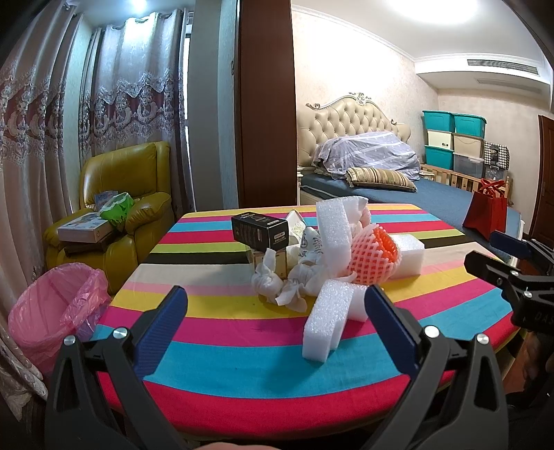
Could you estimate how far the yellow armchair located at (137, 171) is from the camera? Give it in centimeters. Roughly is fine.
130
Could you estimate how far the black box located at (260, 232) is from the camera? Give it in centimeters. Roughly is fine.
27
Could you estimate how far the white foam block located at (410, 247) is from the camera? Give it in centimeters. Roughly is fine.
29
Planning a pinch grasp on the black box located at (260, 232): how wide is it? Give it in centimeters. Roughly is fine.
5
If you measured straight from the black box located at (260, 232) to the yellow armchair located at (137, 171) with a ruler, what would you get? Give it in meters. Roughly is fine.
1.51
